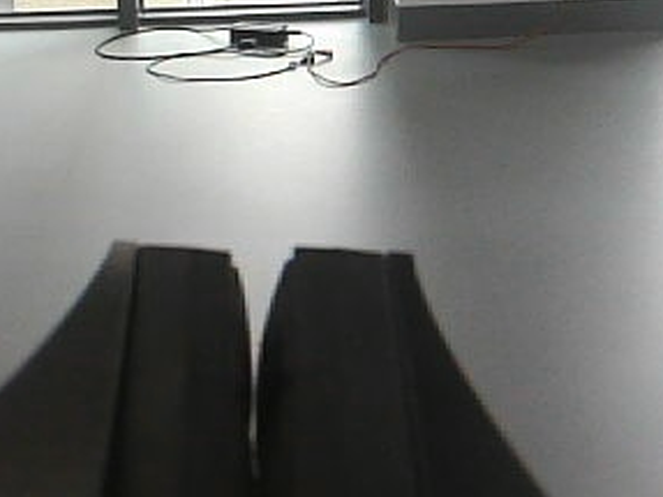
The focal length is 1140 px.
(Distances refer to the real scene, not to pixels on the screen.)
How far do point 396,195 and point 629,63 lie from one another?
1070 millimetres

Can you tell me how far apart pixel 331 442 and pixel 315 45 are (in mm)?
3298

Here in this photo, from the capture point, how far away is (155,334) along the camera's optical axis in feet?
0.33

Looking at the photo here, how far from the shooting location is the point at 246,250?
7.075 feet

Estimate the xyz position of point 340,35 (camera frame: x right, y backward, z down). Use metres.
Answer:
(0.041, -3.399, -0.637)

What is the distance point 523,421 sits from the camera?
65.79 inches

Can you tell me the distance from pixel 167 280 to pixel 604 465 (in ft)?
5.08

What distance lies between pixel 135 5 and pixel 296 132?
3.659 feet

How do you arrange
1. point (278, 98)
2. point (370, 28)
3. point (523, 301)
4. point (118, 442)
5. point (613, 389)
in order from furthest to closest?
1. point (370, 28)
2. point (278, 98)
3. point (523, 301)
4. point (613, 389)
5. point (118, 442)

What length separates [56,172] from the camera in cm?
250.3

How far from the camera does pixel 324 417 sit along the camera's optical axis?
94 mm

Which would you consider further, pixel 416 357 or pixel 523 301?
pixel 523 301

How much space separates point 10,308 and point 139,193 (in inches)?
19.96

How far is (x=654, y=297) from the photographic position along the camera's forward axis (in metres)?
1.98

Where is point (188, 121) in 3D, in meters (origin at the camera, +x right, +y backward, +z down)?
(-0.345, -2.781, -0.308)

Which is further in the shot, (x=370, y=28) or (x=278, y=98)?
(x=370, y=28)

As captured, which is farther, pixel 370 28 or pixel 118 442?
pixel 370 28

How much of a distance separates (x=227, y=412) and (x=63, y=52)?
337.6 centimetres

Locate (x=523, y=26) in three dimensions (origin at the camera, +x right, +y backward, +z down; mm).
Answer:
(572, -3344, -649)

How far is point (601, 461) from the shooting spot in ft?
5.22

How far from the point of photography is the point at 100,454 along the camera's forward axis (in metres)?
0.09

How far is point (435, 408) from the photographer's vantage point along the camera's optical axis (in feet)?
0.32

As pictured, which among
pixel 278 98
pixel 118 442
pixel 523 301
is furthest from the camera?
pixel 278 98
